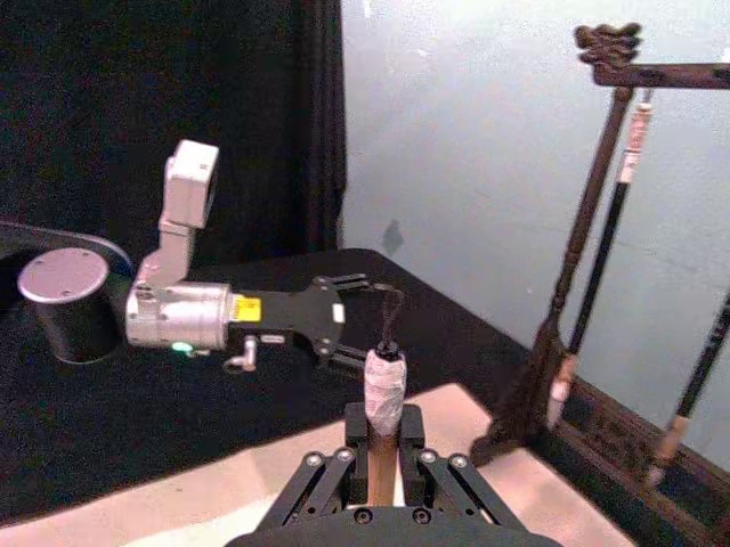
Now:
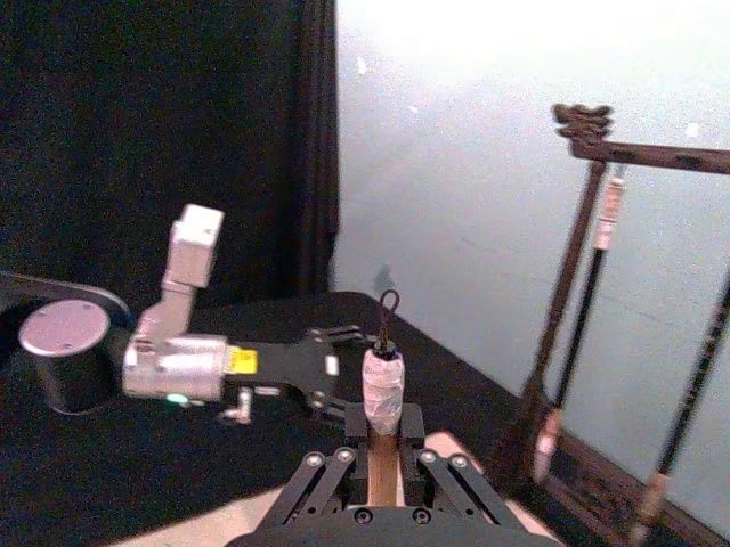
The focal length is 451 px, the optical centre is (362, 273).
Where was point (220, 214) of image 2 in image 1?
[216, 150]
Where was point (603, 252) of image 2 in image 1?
[626, 187]
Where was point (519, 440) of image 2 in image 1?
[532, 389]
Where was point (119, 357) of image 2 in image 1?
[122, 305]
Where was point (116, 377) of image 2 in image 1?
[120, 326]
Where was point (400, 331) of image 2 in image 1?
[408, 284]
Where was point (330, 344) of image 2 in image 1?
[336, 292]
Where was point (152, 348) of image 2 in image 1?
[153, 295]
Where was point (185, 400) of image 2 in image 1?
[190, 349]
